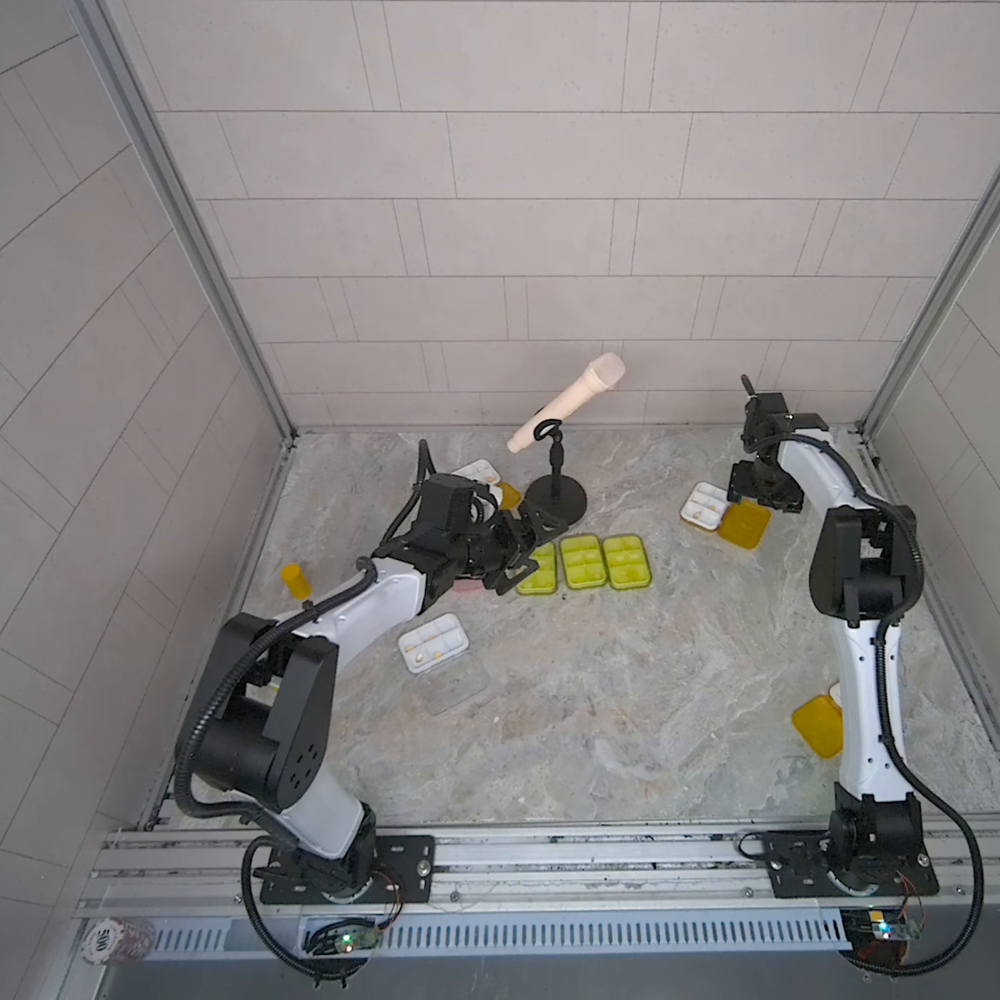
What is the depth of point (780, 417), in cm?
83.6
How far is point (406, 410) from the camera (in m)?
1.237
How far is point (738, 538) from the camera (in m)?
1.063
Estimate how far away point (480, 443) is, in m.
1.207
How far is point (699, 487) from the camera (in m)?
1.118
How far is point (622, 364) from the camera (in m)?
0.882
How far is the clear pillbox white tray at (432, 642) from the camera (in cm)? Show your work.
Endpoints: (398, 656), (467, 627)
Actual span ≈ 10.8 cm
Span in pixels = sqrt((467 - 398)^2 + (656 - 627)^2) = 75 px
Focal length ≈ 610 px
Depth = focal length * actual span / span in pixels = 610 * 10.8 / 75 = 87.8 cm
